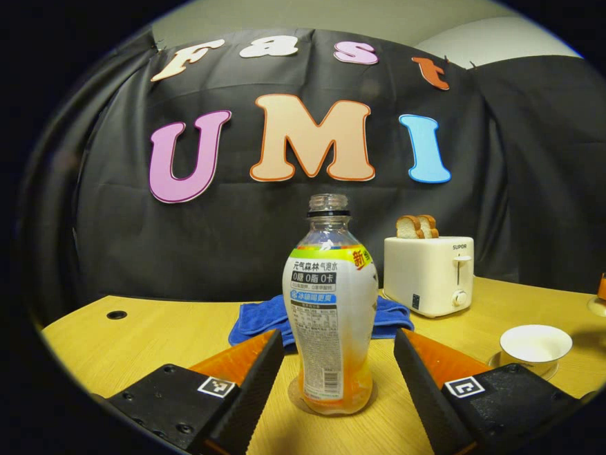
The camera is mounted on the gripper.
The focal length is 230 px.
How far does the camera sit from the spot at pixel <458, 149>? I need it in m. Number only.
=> 0.701
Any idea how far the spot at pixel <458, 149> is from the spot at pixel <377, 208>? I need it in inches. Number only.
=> 19.1
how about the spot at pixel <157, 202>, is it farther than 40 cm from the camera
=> Yes
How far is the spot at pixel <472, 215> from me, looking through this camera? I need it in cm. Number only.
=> 69.2
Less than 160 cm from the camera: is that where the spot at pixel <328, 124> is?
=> Yes
